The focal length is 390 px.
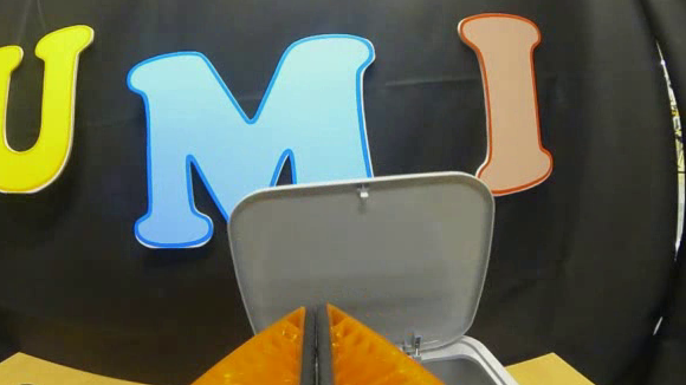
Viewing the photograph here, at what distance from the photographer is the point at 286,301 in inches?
11.31

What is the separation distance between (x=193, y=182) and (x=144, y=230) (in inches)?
4.31

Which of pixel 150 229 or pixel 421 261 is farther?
pixel 150 229

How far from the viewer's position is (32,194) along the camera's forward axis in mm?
445

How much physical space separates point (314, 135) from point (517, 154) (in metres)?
0.290

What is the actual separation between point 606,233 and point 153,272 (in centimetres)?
71.8

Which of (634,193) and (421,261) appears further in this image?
(634,193)

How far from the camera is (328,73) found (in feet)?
1.474

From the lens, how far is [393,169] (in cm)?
47.3

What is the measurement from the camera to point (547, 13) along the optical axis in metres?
0.481

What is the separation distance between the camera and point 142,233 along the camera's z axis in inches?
18.15

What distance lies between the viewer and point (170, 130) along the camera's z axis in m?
0.443

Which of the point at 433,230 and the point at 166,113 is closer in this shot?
the point at 433,230

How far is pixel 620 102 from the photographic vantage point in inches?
19.62

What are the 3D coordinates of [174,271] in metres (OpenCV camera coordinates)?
(-0.229, 0.130, 0.477)

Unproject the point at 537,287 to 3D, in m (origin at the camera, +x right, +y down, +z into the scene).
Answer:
(0.322, 0.187, 0.551)

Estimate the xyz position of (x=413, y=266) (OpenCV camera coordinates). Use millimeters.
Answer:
(54, 65, 280)

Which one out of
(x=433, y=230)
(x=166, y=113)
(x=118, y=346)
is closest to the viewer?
(x=433, y=230)

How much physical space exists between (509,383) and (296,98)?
411mm

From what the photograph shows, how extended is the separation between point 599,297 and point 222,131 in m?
0.696

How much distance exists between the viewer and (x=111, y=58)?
438 millimetres

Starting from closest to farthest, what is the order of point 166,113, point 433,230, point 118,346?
point 433,230 < point 166,113 < point 118,346

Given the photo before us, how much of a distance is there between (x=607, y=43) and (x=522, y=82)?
22.6cm
